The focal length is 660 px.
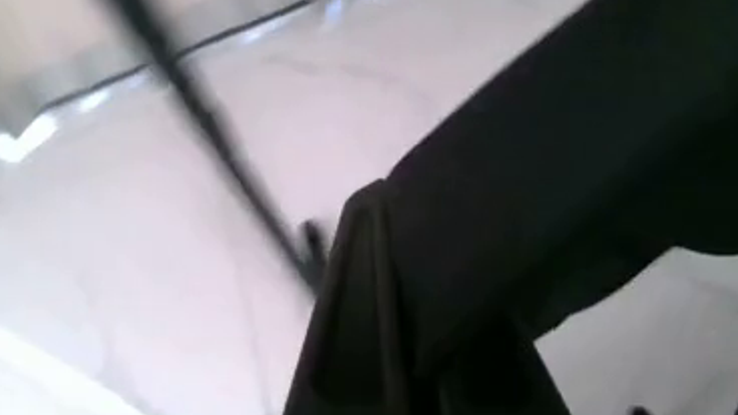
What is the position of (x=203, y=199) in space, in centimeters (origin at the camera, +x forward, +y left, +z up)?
(127.2, 32.9, 1.5)

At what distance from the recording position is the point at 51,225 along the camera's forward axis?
1.311 metres

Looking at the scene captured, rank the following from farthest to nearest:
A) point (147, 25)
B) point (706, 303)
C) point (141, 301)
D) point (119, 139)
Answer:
point (119, 139) → point (141, 301) → point (706, 303) → point (147, 25)

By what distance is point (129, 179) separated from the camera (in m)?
1.335

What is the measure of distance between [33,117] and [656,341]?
137.2 centimetres

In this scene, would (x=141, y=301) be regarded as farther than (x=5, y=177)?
No

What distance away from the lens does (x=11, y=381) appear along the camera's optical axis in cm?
113.3

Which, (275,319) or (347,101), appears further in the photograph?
(347,101)

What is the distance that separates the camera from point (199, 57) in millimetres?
1484

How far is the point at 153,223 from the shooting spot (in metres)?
1.261

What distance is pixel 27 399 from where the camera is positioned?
43.66 inches

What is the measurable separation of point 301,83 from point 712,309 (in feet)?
2.865

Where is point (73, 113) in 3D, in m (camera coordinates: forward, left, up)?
(1.473, 0.685, 0.217)

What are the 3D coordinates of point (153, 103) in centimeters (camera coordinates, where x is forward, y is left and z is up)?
(143.8, 48.4, 23.2)

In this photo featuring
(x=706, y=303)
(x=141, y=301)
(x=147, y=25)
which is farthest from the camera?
(x=141, y=301)

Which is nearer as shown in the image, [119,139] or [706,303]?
[706,303]

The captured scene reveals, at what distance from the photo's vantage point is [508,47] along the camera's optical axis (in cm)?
131.9

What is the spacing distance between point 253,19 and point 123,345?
0.790 metres

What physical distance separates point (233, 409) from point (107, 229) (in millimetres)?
485

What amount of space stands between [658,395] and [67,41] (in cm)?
132.8

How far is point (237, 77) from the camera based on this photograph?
1432 mm

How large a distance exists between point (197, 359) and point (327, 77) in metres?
0.640

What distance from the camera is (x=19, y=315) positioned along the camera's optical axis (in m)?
1.208
